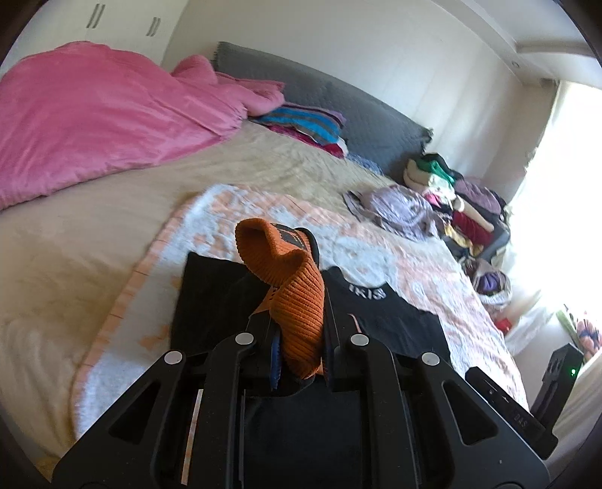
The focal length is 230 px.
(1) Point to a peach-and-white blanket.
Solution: (376, 245)
